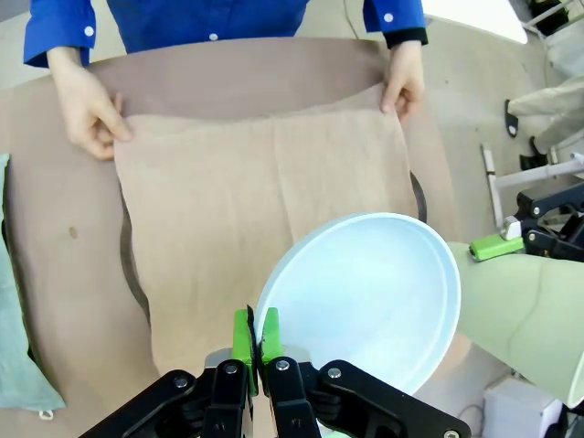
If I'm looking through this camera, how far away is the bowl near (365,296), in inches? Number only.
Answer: 6.7
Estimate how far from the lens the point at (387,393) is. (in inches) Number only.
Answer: 3.5
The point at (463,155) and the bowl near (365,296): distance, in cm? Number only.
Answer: 181.9
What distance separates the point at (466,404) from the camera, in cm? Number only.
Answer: 156.6
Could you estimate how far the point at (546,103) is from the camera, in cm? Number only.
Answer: 151.0
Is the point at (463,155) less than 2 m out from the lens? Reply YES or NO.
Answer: YES
